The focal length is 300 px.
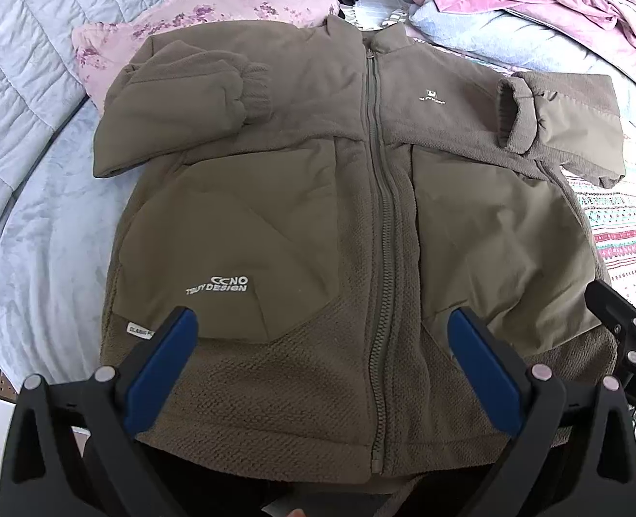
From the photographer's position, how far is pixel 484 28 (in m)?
0.416

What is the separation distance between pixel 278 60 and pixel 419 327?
426mm

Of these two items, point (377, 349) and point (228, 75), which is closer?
point (377, 349)

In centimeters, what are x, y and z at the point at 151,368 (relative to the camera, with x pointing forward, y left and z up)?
(7.6, 5.0, -3.4)

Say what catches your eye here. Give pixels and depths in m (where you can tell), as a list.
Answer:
- pink floral garment (217, 13): 0.378 m
- grey quilted headboard (8, 47)
- olive-green zip jacket (323, 212)

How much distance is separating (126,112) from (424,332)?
0.447m

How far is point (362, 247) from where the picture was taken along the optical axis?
0.276 m

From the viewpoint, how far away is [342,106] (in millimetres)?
355

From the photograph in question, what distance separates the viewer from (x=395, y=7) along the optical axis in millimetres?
640

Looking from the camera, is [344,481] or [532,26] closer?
[344,481]

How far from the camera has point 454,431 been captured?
203 millimetres

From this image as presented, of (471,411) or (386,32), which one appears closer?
(471,411)

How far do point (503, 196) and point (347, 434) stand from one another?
0.316 m

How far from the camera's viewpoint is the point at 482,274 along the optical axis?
27.0cm

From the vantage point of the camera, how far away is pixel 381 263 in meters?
0.272

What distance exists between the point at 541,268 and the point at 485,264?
7.8cm

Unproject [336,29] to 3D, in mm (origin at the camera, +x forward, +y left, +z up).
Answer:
(425, -31, 411)

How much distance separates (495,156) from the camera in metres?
0.348
